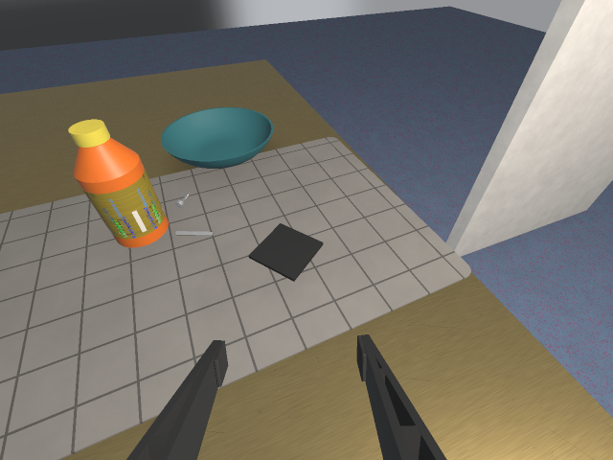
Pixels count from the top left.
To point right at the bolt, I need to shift 15.7 cm to the left and 2.5 cm up.
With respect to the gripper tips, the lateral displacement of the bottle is 17.8 cm to the left.
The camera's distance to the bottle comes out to 30.5 cm.
